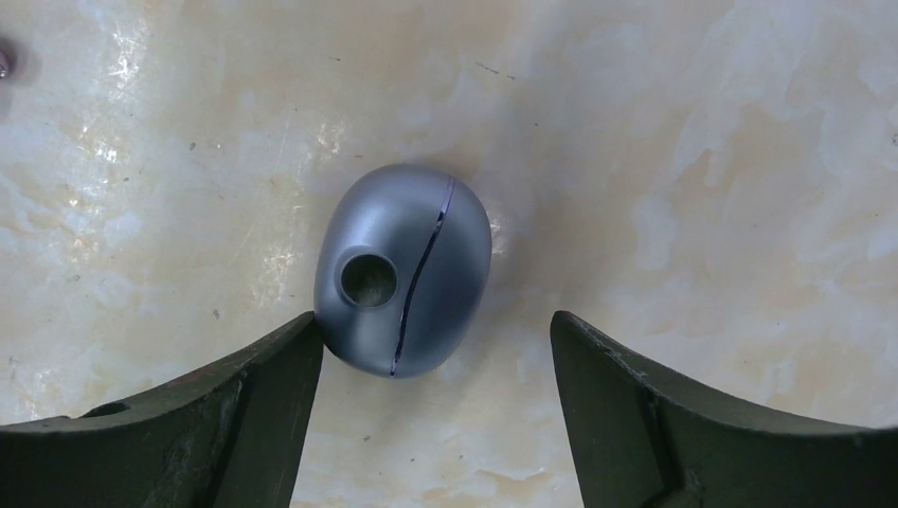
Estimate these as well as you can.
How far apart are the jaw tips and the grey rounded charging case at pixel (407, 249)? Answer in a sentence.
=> The fingertips are 0.037 meters from the grey rounded charging case.
